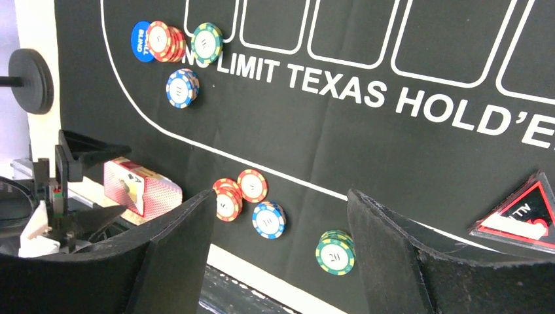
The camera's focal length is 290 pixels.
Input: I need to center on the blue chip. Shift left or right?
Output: Left!
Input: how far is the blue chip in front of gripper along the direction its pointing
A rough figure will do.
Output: That'd be 9cm.
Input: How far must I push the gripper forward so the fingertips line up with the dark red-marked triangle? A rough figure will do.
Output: About 4cm along the axis.
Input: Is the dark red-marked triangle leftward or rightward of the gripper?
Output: I'd say right.
